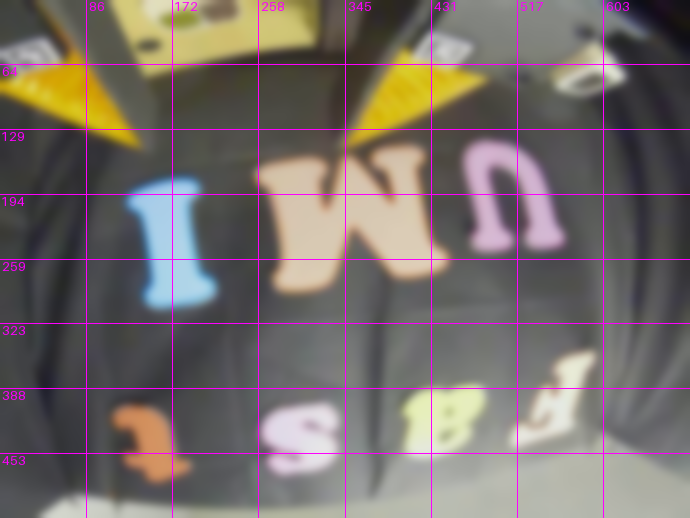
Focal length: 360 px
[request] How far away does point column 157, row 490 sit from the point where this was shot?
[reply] 772 mm.
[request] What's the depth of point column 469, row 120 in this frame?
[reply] 779 mm.
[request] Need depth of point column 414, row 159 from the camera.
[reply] 755 mm.
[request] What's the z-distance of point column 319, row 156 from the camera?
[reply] 736 mm.
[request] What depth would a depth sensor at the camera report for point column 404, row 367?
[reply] 791 mm.
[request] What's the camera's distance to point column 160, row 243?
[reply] 710 mm.
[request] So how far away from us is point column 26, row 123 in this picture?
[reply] 633 mm.
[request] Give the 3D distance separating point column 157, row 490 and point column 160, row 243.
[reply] 859 mm.
